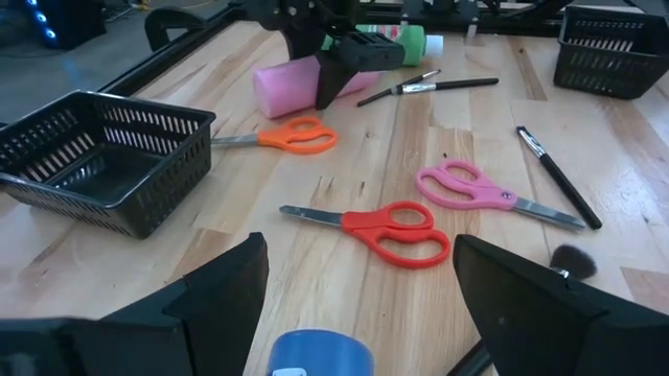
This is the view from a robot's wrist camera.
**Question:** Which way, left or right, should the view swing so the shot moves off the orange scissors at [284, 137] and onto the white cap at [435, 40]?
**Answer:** right

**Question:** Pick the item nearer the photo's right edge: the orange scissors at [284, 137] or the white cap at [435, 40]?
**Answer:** the white cap

